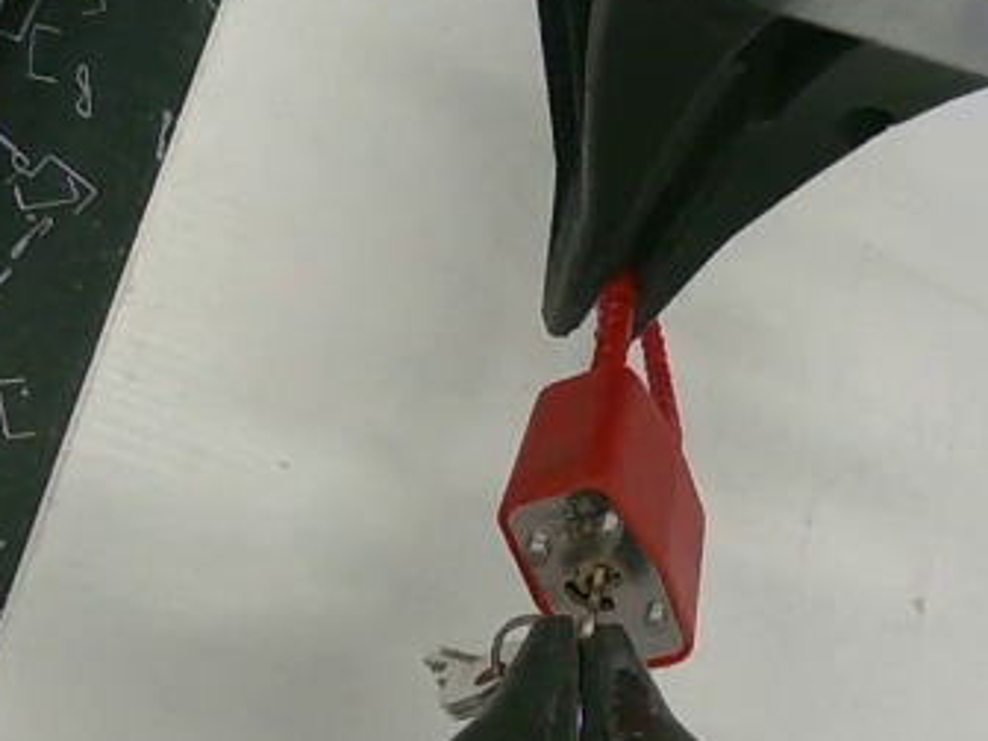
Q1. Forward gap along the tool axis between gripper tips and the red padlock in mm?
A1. The along-axis distance from the fingertips to the red padlock works out to 15 millimeters.

